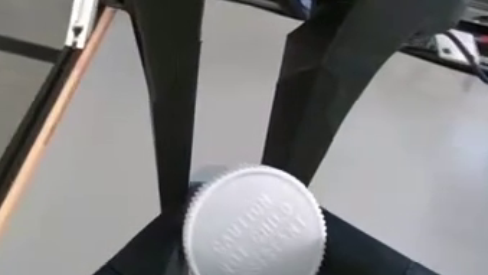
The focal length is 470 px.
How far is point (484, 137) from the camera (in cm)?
50.8
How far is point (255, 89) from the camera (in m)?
0.497
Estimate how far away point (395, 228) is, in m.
0.427
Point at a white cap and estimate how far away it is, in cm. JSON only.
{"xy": [256, 222], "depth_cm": 8.4}
